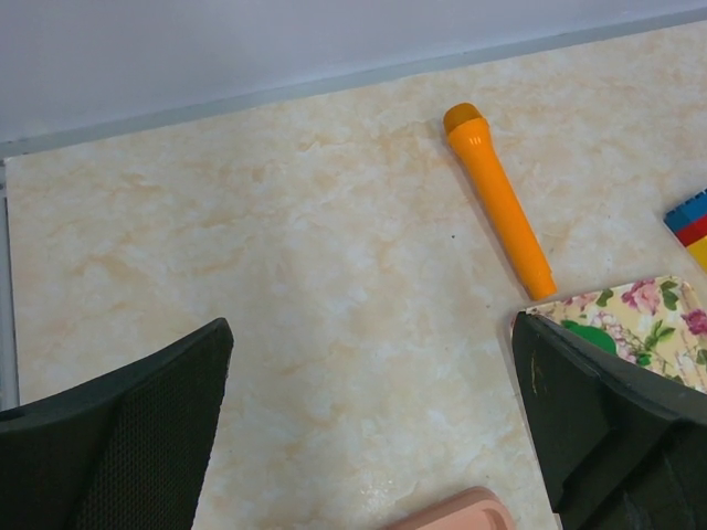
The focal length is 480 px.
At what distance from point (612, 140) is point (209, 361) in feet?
1.955

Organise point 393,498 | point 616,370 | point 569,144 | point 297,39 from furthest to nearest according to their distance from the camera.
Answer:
point 569,144
point 297,39
point 393,498
point 616,370

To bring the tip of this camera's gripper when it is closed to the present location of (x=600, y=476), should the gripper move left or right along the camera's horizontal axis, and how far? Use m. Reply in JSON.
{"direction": "right", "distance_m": 0.041}

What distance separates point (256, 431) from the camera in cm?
44.5

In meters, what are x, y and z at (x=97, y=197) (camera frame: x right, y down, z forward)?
(-0.274, -0.073, 0.525)

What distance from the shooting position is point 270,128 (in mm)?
561

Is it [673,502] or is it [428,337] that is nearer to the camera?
[673,502]

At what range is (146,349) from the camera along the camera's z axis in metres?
0.469

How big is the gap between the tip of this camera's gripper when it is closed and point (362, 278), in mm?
351

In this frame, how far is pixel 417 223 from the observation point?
52.3cm

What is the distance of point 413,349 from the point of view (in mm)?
475

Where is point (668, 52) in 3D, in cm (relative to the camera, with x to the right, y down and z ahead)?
(43.0, -29.0, 62.2)

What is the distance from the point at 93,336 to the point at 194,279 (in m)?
0.108

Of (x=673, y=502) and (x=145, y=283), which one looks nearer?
(x=673, y=502)

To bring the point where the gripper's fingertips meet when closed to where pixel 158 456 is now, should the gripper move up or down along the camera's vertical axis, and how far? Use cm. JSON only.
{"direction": "down", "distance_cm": 1.9}

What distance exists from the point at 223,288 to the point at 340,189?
0.166m

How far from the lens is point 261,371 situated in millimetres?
464

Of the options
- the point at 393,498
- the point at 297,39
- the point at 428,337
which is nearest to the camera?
the point at 393,498

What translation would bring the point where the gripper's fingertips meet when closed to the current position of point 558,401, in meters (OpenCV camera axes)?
(0.042, 0.014, -0.036)

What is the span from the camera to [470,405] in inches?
17.99

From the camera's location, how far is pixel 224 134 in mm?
557

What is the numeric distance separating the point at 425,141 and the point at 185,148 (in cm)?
27.6

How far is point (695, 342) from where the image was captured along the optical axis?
1.576ft

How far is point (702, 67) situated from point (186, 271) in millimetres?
708

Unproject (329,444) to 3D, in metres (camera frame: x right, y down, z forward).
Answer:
(-0.022, 0.166, 0.443)

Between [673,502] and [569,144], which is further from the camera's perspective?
[569,144]

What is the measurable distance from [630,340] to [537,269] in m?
0.124
